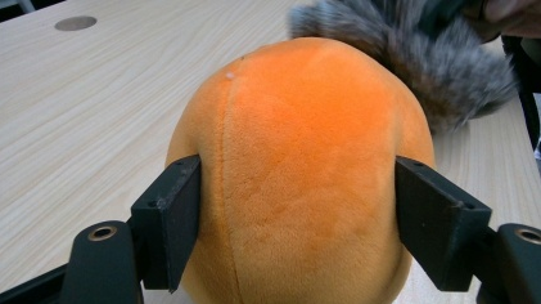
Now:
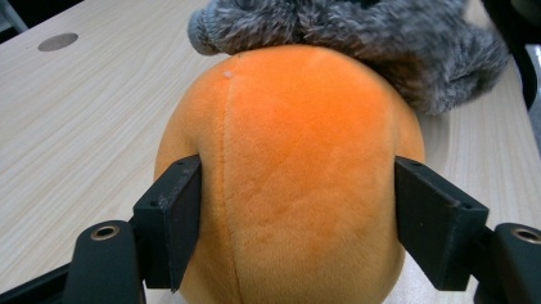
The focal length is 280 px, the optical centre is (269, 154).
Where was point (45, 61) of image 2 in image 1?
[61, 40]
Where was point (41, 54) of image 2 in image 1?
[57, 33]
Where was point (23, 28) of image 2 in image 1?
[30, 9]
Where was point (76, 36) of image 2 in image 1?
[94, 20]
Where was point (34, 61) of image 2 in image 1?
[48, 38]
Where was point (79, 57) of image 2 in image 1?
[96, 40]
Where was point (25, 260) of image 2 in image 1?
[28, 235]
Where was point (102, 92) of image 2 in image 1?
[118, 77]
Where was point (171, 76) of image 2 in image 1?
[190, 71]
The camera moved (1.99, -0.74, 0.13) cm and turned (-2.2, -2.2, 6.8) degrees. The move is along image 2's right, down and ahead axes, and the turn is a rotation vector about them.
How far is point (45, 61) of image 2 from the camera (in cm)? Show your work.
In image 1: (61, 40)
Lens distortion: small
Without the rotation = (61, 40) rotated by (2.2, 2.2, -6.8) degrees = (62, 55)
Disparity in x = 62 − 45 = 17 px
Pixels from centre = 62 − 269 = -207 px
Depth = (focal length × move right − pixels from centre × move ahead) ÷ disparity = (280 × 1.99 − (-207) × 0.13) ÷ 17 = (557.2 − (-26.91)) ÷ 17 = 584.11 ÷ 17 = 34.4 cm
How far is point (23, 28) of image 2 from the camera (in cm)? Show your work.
In image 1: (30, 9)
Lens distortion: small
Without the rotation = (30, 9) rotated by (2.2, 2.2, -6.8) degrees = (28, 29)
Disparity in x = 28 − 23 = 5 px, too small to triangulate
Depth by eye ≈ 158.6 cm
